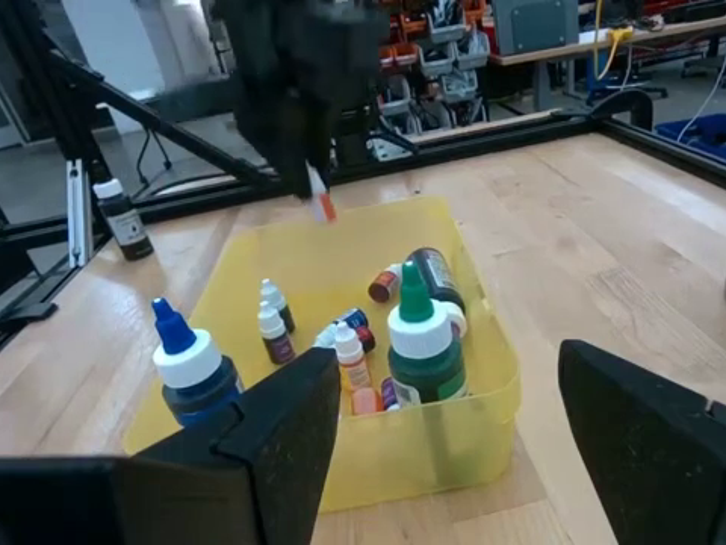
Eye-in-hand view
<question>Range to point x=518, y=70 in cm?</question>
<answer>205.0cm.</answer>
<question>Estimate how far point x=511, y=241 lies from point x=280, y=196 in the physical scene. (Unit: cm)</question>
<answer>37.5cm.</answer>
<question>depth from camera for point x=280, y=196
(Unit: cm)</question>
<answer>71.7cm.</answer>
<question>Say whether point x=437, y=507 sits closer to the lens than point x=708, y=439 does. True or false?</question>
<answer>False.</answer>
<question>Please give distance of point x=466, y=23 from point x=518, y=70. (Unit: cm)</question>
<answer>33.5cm.</answer>
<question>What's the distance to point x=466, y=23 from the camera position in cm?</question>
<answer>186.7cm.</answer>
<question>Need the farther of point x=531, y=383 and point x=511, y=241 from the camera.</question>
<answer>Point x=511, y=241.</answer>
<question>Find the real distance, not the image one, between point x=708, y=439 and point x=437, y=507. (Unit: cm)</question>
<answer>20.1cm.</answer>
